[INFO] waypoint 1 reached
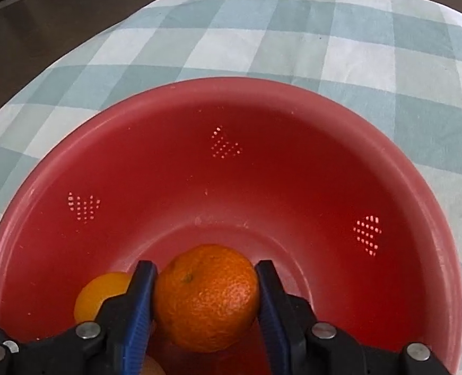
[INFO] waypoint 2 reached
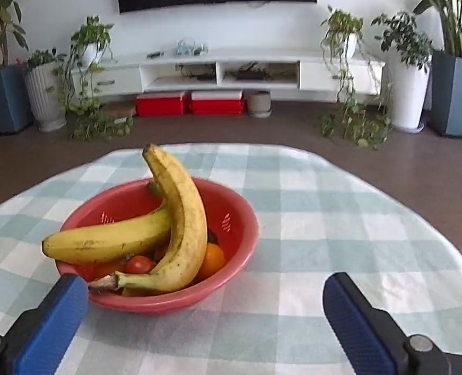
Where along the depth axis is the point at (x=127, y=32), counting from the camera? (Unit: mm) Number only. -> 2010
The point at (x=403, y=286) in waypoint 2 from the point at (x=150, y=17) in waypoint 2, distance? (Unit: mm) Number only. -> 2211
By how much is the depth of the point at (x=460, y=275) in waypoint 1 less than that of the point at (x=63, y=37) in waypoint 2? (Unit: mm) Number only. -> 1914
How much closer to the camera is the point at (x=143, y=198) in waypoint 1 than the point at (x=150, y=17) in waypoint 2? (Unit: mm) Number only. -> 1794
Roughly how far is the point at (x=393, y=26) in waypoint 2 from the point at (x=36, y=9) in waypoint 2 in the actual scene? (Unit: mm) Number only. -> 2505
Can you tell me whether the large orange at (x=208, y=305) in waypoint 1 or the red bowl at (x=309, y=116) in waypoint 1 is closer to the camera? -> large orange
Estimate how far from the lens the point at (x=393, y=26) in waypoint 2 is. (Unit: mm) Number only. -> 1631
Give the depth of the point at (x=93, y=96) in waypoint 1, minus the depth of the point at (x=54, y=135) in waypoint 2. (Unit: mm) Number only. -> -1769
